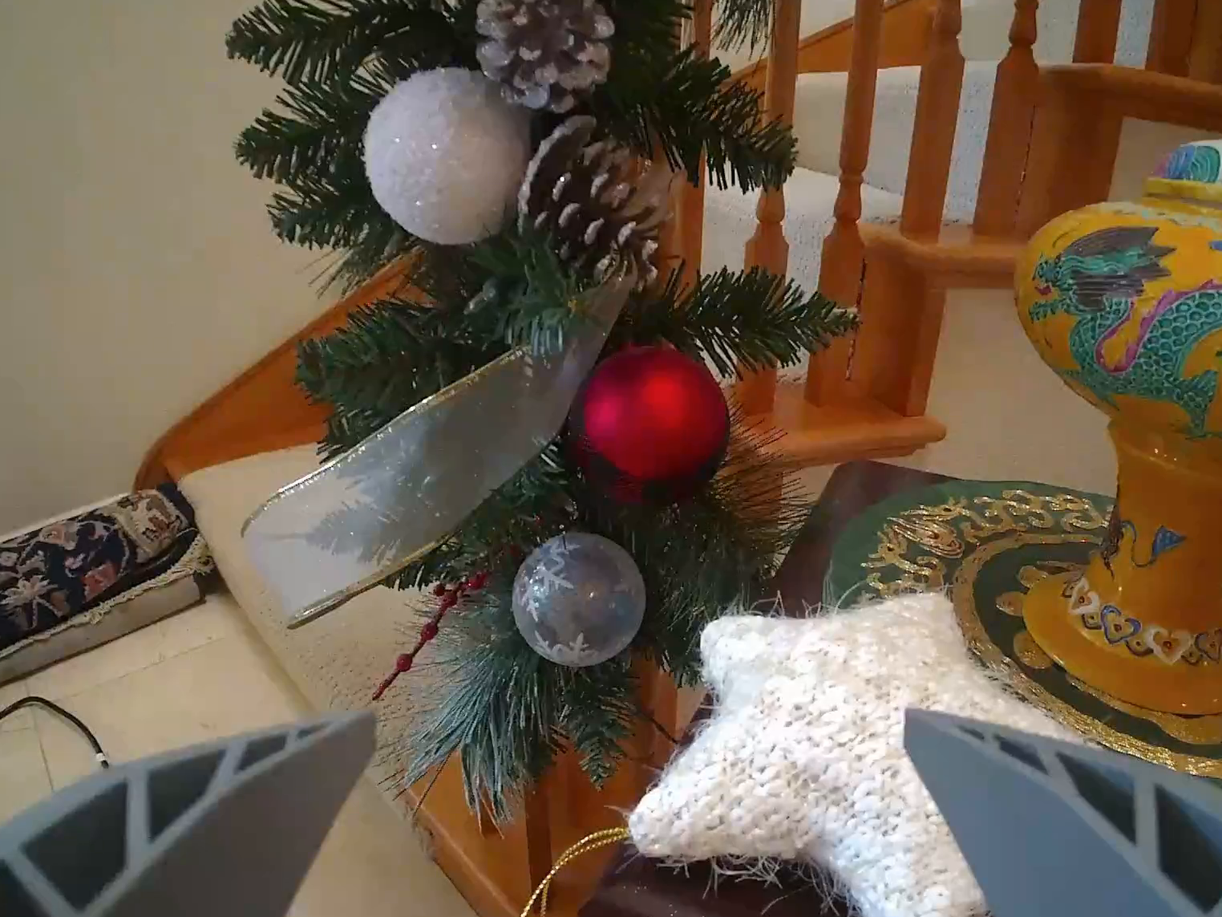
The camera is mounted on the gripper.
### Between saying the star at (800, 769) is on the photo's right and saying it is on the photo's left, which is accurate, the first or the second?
the first

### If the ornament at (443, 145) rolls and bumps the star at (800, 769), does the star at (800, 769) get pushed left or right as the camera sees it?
right

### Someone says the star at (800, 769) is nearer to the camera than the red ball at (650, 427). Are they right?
yes

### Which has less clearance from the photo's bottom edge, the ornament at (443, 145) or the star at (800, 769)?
the star

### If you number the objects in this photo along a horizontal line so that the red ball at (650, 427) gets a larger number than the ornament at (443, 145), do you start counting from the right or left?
left

